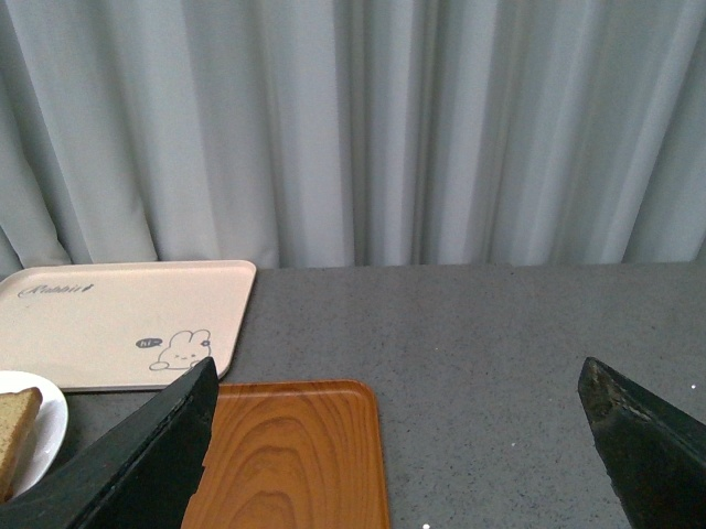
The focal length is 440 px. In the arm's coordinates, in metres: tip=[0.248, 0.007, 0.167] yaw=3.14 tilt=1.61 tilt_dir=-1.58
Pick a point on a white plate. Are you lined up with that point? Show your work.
White plate: pixel (45, 440)
Where the gripper would land if lowered vertically: below the image
Gap right in the image: about -0.300 m
Gap up in the image: about 0.205 m
Image right, in the arm's axes = (cos(yaw), sin(yaw)) = (cos(3.14), sin(3.14)) = (-1.000, 0.002)
Image up, in the arm's axes = (-sin(yaw), cos(yaw)) = (-0.002, -1.000)
Move = gap right * image right + gap up * image up = -0.300 * (-1.000, 0.002) + 0.205 * (-0.002, -1.000) = (0.300, -0.206) m
New position = tip + move = (0.248, 0.007) + (0.300, -0.206) = (0.548, -0.199) m
Distance to move = sqrt(0.300^2 + (-0.206)^2) = 0.364 m
Lined up (within 0.02 m)? 0.364 >= 0.02, so no
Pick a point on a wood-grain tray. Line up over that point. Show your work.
Wood-grain tray: pixel (292, 462)
Where the gripper would land if lowered vertically: below the image
Gap right in the image: about -0.071 m
Gap up in the image: about 0.195 m
Image right, in the arm's axes = (cos(yaw), sin(yaw)) = (cos(3.14), sin(3.14)) = (-1.000, 0.002)
Image up, in the arm's axes = (-sin(yaw), cos(yaw)) = (-0.002, -1.000)
Move = gap right * image right + gap up * image up = -0.071 * (-1.000, 0.002) + 0.195 * (-0.002, -1.000) = (0.071, -0.195) m
New position = tip + move = (0.248, 0.007) + (0.071, -0.195) = (0.319, -0.188) m
Distance to move = sqrt(0.071^2 + (-0.195)^2) = 0.208 m
Lined up before the move (within 0.02 m)? 0.208 >= 0.02, so no
